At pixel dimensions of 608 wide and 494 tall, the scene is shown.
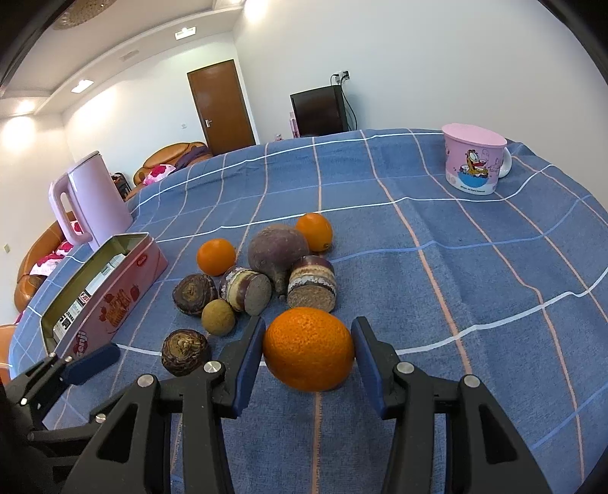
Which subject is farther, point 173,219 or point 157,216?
point 157,216

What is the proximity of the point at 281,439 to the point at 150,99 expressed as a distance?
466.8 cm

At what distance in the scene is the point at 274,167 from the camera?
1.244ft

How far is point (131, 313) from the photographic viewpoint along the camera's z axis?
20.0 centimetres

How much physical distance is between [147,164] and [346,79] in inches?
130.31

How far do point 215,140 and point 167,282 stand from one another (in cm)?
430.2

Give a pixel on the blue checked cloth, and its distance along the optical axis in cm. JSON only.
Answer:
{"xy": [475, 266], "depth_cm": 16.1}

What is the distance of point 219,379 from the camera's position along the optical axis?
0.07m

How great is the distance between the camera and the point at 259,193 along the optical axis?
361 mm

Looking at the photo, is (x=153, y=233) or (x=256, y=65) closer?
(x=153, y=233)

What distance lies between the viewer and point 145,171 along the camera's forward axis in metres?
2.87

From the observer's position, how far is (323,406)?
0.11m

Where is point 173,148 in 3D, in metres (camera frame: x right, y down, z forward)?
(-2.191, -1.851, 3.048)

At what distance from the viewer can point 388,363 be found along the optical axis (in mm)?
80

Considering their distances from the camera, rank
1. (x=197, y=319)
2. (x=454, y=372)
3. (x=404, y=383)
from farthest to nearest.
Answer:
(x=197, y=319) → (x=454, y=372) → (x=404, y=383)

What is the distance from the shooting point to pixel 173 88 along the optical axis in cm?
270.3

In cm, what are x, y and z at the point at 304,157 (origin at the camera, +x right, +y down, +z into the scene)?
(-0.3, -17.7, 36.8)

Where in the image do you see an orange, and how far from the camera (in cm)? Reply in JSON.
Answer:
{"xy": [309, 349], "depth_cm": 9.5}

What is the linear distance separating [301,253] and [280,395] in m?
0.10
